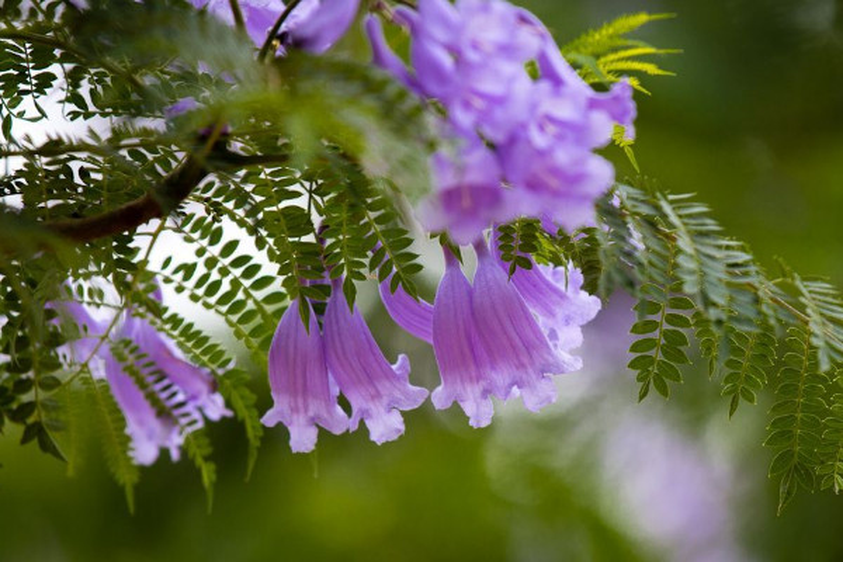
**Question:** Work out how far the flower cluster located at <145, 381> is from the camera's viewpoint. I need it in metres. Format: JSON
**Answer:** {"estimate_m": 0.437}

